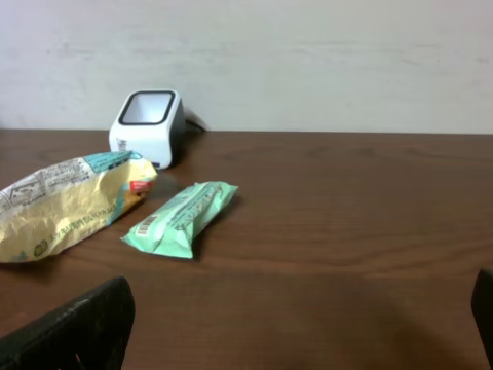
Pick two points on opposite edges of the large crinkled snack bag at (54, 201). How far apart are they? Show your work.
Actual size ≈ 8.1 cm
Edges: (39, 171), (76, 242)
Apparent size = √((76 - 39)² + (242 - 171)²) = 80 px
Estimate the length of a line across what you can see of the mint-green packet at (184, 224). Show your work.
Actual size ≈ 12.7 cm
Edges: (148, 252), (237, 187)
Apparent size = √((237 - 148)² + (252 - 187)²) = 110 px
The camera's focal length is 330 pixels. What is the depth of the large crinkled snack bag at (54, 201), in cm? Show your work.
Depth = focal length · actual size / apparent size = 330 · 8.1 / 80 = 33.4 cm
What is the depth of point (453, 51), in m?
0.526
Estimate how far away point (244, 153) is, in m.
0.537
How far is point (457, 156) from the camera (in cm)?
52.0
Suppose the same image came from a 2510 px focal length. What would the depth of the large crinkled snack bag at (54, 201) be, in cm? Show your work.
Depth = focal length · actual size / apparent size = 2510 · 8.1 / 80 = 254.1 cm
